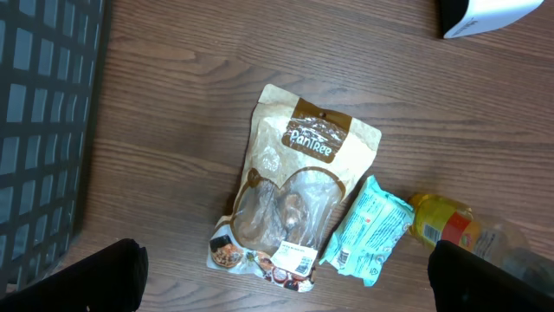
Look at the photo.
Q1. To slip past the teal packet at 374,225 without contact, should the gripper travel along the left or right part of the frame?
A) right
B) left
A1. B) left

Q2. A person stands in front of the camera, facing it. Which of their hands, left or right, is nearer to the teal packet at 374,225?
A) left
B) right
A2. A) left

